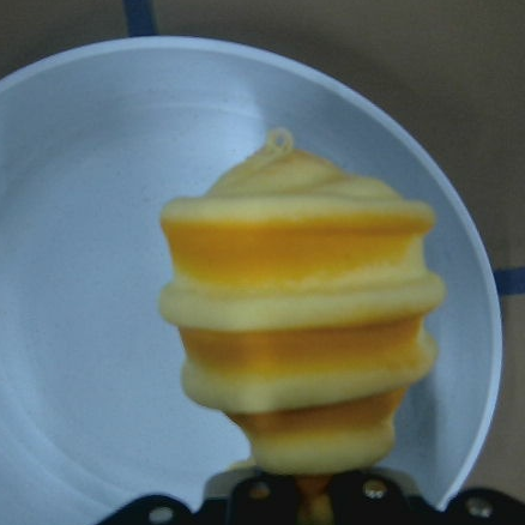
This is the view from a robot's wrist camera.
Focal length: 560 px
(1) Compared with the spot now at the image centre, does the plate at 29,355 slip out of the picture earlier or later when the camera turns left?
Solution: later
(2) To centre the plate at 29,355 in a zoomed-in view, which direction should the view window pan, left or right?
Solution: left
